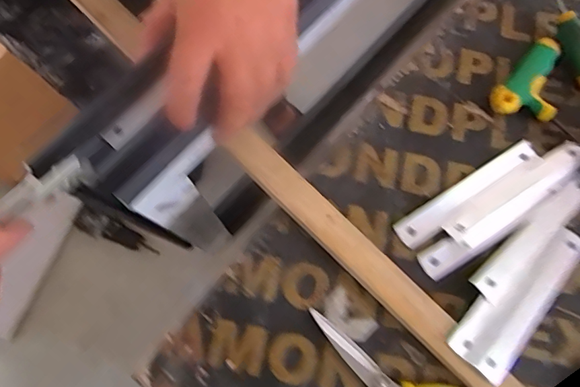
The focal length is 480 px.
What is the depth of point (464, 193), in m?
0.384
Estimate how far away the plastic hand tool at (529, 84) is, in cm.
39.8
